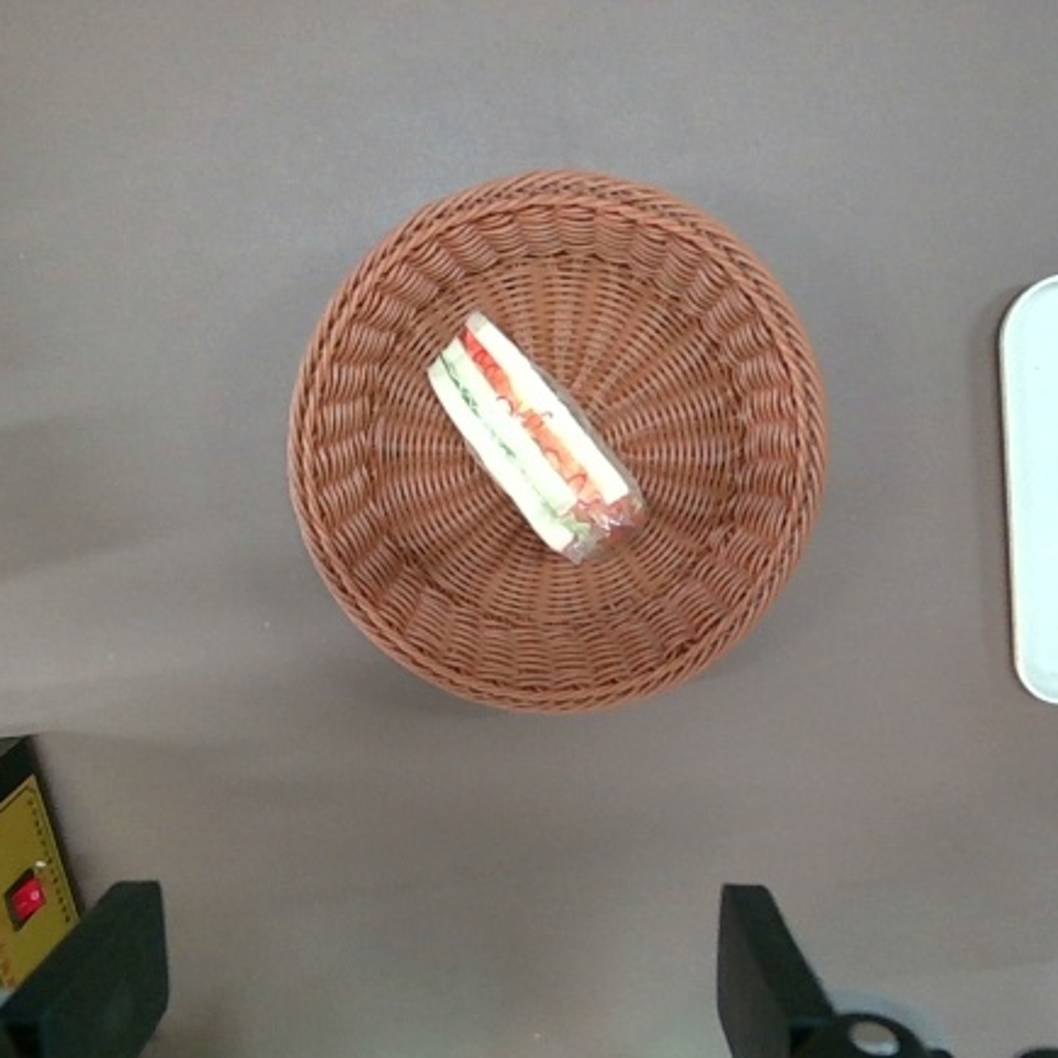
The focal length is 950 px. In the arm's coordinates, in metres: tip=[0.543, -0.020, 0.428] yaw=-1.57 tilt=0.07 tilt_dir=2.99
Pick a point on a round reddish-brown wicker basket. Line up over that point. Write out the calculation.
Round reddish-brown wicker basket: pixel (614, 280)
Spot straight below the gripper: (502, 521)
Error right in the picture: about 0.065 m
Error up in the picture: about 0.135 m
Picture right, in the arm's axes = (cos(yaw), sin(yaw)) = (cos(-1.57), sin(-1.57)) = (0.001, -1.000)
Picture up, in the arm's axes = (-sin(yaw), cos(yaw)) = (1.000, 0.001)
Move = error right * picture right + error up * picture up = 0.065 * (0.001, -1.000) + 0.135 * (1.000, 0.001) = (0.135, -0.065) m
Target = tip + move = (0.543, -0.020) + (0.135, -0.065) = (0.678, -0.085) m
Distance to move = sqrt(0.135^2 + (-0.065)^2) = 0.150 m
Already lined up (within 0.02 m)? 0.150 >= 0.02, so no
